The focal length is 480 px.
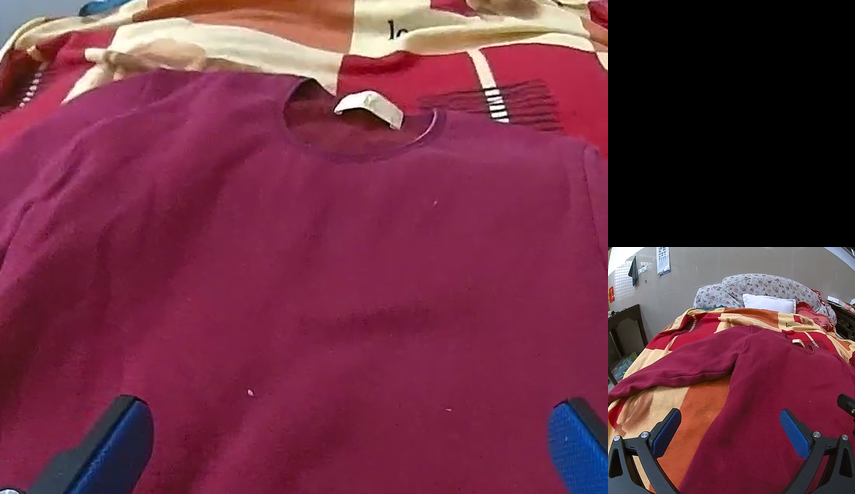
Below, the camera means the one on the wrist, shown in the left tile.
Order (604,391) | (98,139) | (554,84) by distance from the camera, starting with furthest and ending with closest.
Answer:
(554,84)
(98,139)
(604,391)

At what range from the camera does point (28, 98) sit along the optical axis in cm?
46.2

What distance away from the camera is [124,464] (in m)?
0.093

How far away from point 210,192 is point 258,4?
318 mm

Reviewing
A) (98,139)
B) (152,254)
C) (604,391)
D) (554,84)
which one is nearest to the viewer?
(604,391)

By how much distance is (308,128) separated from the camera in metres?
0.294

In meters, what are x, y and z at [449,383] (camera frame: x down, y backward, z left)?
(0.055, -0.181, -0.059)

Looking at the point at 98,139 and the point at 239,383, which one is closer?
the point at 239,383

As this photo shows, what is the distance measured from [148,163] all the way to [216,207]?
0.177ft

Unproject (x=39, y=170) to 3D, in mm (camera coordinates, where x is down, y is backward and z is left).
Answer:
(-52, -281, 179)

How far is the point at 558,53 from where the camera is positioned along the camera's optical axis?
0.369 metres

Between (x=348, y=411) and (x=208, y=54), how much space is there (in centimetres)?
33.1

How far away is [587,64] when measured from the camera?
14.03 inches

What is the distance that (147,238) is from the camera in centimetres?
23.9

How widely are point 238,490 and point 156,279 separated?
0.364 ft

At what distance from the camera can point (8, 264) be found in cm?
22.7

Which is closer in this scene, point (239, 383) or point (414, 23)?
point (239, 383)

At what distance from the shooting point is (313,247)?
23.4cm

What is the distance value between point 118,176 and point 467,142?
0.691 feet

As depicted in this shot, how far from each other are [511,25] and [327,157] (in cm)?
29.1

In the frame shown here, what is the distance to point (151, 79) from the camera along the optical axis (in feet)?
1.079

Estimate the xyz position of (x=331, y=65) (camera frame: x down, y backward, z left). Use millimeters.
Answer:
(-165, -410, -23)

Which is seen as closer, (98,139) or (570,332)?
(570,332)
